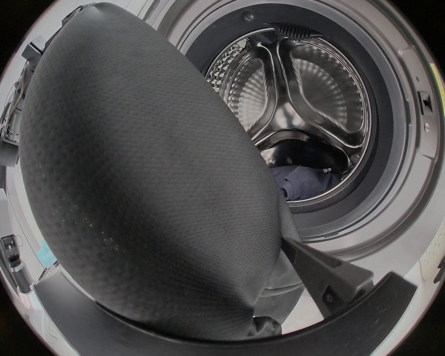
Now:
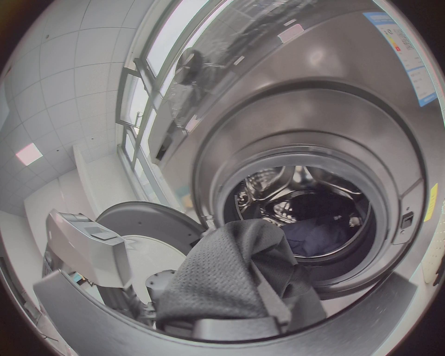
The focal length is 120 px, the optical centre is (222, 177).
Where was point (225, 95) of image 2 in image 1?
out of view
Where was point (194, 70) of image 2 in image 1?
out of view
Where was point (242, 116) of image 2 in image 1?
out of view
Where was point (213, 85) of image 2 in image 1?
out of view
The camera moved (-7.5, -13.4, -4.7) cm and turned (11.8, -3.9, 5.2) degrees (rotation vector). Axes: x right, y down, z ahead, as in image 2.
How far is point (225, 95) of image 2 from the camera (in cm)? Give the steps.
Match in image 1: out of view, so can't triangulate
Depth ≈ 13.3 cm
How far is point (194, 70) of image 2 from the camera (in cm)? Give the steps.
Match in image 1: out of view, so can't triangulate
Depth ≈ 13.0 cm
